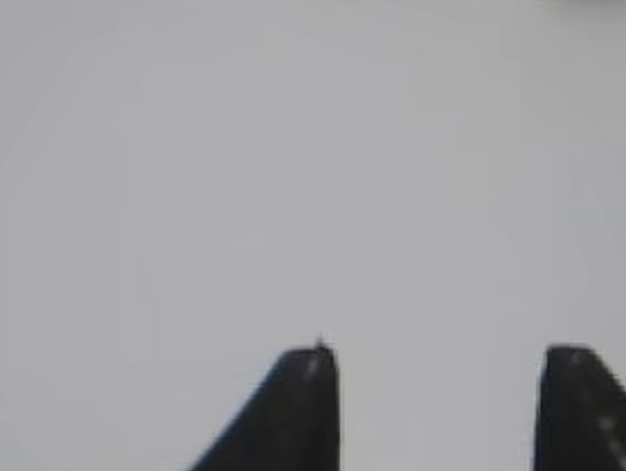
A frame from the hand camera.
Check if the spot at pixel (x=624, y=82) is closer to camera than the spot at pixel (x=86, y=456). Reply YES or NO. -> NO
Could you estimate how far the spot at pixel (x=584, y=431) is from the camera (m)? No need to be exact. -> About 0.10 metres from the camera.
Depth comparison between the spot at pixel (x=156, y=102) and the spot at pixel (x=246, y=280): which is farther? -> The spot at pixel (x=156, y=102), it's more distant.
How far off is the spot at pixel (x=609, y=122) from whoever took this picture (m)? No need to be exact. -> 0.44 metres, roughly.
